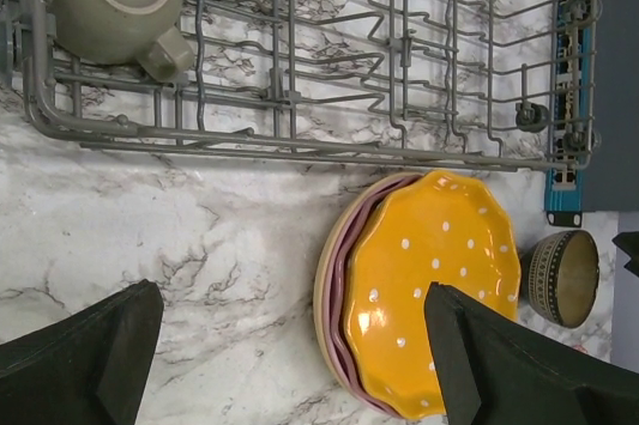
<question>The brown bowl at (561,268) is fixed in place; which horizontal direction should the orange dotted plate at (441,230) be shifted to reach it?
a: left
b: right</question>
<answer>b</answer>
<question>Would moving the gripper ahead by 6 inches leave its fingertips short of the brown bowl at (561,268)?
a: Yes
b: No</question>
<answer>a</answer>
